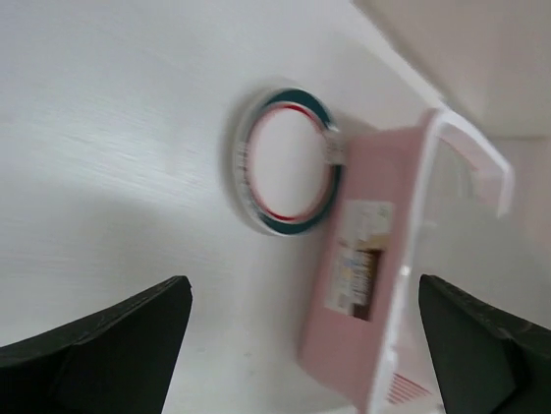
Operator: side-to-side offset of the pale pink dish rack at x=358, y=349 from fingertips
In mm, please. Leave out the unit. Use signs: + is right.
Robot: 57
Operator: What is the lateral distance, with direction, from the gripper tips to the label at x=365, y=228? In mm, please. Leave out the unit. Use signs: + is right.
Robot: 69
Operator: How far back from the lens is the label at x=365, y=228? In mm, please. Leave out the unit.
Robot: 492
